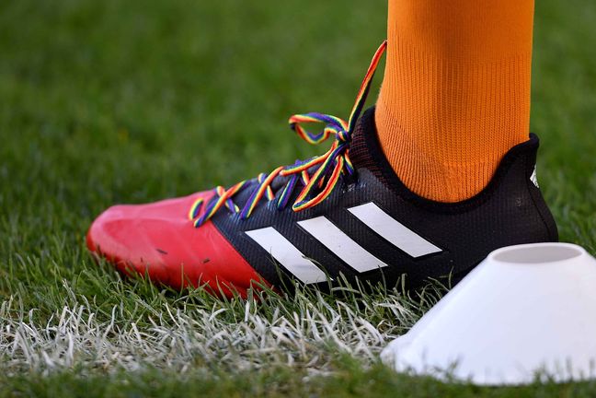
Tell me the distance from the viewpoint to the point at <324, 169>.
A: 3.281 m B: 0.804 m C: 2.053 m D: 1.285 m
B: 0.804 m
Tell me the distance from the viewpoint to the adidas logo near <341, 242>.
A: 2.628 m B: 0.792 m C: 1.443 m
B: 0.792 m
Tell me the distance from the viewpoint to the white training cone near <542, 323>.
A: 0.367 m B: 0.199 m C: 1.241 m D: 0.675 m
D: 0.675 m
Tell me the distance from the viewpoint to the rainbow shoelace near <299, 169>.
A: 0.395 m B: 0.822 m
B: 0.822 m
